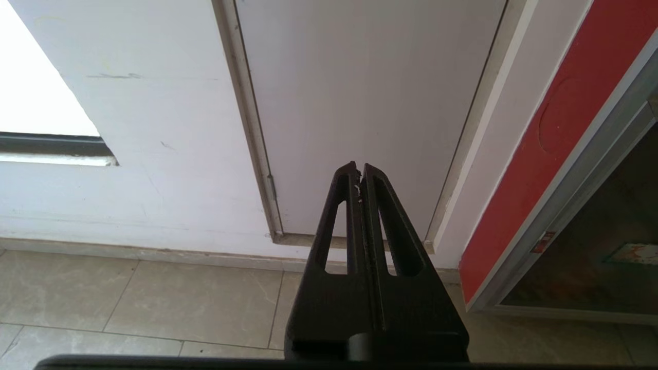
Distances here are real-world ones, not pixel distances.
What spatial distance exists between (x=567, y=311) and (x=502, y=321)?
0.215 meters

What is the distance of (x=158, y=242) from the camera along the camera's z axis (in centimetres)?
123.1

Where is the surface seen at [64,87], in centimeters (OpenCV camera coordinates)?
(-67.0, -24.8, 84.1)

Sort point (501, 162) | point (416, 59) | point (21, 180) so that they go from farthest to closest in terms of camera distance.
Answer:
point (21, 180)
point (501, 162)
point (416, 59)

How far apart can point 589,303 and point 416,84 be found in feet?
2.638

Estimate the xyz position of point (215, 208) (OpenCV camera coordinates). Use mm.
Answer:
(-355, 71, 1047)

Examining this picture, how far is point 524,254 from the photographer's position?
0.763 metres

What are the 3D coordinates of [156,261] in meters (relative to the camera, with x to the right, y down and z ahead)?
(-0.676, 0.297, 1.303)

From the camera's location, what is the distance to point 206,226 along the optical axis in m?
1.124

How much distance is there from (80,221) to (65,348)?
0.416 metres

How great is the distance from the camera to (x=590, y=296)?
894 mm

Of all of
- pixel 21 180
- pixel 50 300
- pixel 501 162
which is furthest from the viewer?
pixel 50 300

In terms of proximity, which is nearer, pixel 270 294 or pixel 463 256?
pixel 463 256

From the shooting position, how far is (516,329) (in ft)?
3.624

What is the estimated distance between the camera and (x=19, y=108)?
0.907 metres

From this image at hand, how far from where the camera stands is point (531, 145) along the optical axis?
2.291 feet

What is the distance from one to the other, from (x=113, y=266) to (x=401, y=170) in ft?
3.811

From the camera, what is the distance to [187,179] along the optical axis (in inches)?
37.60

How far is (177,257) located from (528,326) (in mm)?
1278

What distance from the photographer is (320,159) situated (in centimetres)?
89.4

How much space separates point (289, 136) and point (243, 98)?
0.478ft

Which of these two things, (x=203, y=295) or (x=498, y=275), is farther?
(x=203, y=295)

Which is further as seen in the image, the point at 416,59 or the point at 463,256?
the point at 463,256
